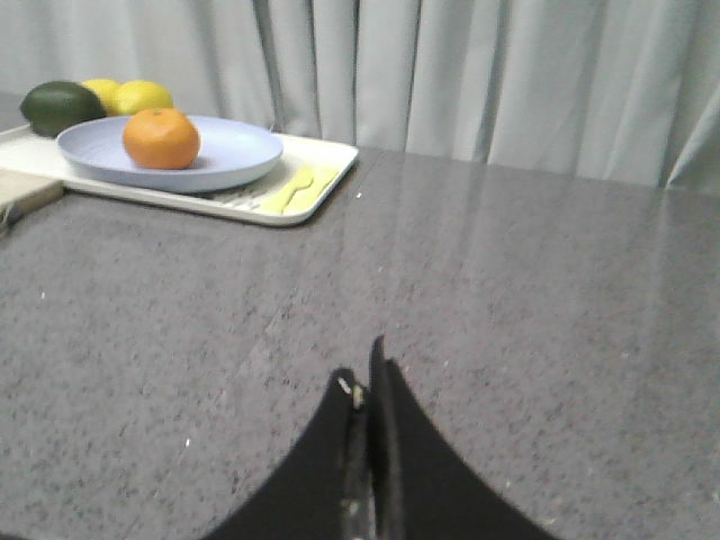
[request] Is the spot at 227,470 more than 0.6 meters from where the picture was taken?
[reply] no
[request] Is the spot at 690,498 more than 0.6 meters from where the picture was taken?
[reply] no
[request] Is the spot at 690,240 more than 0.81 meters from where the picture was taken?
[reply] no
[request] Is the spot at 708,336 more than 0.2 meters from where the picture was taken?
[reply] yes
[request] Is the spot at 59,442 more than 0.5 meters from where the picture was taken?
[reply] no
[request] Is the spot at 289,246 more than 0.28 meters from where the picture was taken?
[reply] yes
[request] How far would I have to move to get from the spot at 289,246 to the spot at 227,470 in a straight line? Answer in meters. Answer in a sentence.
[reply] The direct distance between the spot at 289,246 and the spot at 227,470 works out to 0.230 meters.
